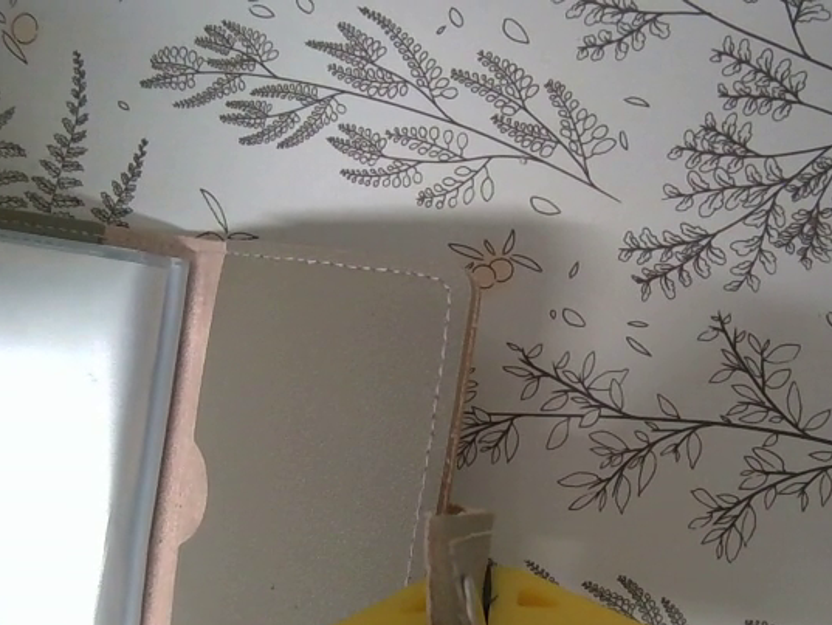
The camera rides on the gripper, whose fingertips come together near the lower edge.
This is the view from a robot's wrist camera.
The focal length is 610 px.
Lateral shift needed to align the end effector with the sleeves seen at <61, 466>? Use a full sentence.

The off-center distance of the sleeves seen at <61, 466> from the gripper centerline is 0.088 m to the left.

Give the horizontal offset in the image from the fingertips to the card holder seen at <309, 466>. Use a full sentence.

The lateral offset of the card holder seen at <309, 466> from the gripper fingertips is 0.033 m to the left.

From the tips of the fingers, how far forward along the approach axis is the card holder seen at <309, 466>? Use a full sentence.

Counting only the direction the gripper points, the card holder seen at <309, 466> is ahead of the jaw tips by 0.032 m.

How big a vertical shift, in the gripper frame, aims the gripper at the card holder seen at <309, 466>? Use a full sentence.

In the gripper frame, the vertical correction needed to align with the card holder seen at <309, 466> is 0.004 m up.

